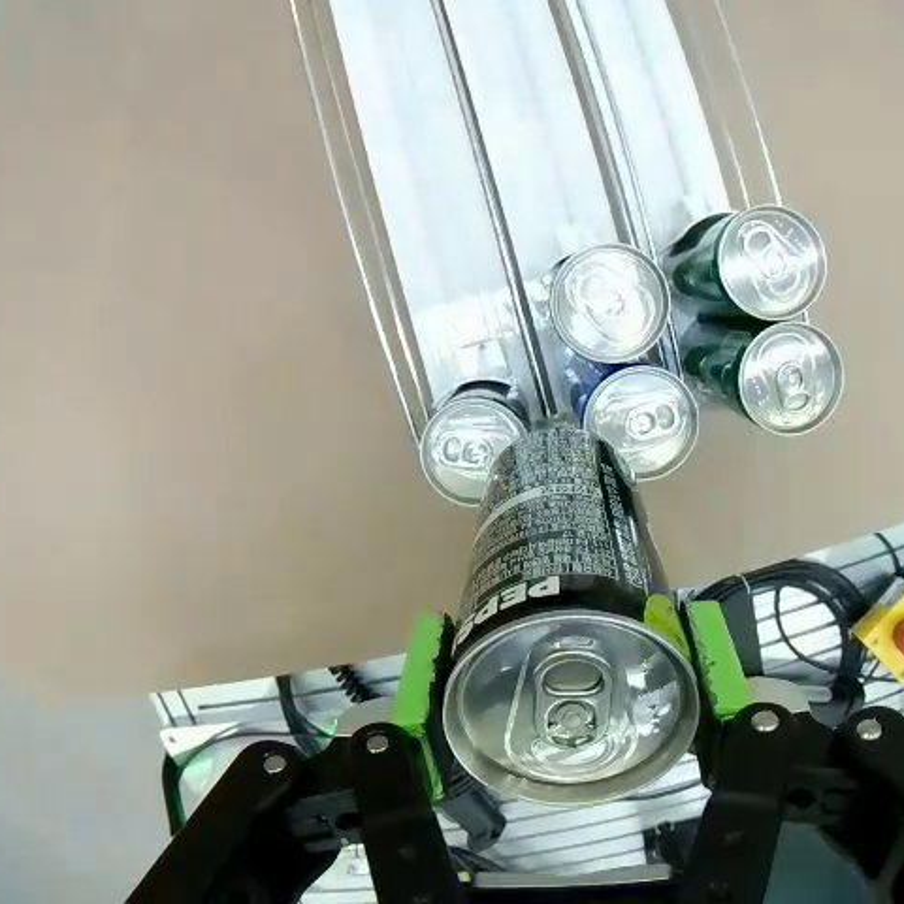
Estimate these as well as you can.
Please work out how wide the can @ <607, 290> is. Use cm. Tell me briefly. Maybe 5 cm.
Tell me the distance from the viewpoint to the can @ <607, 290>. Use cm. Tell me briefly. Estimated at 29 cm.
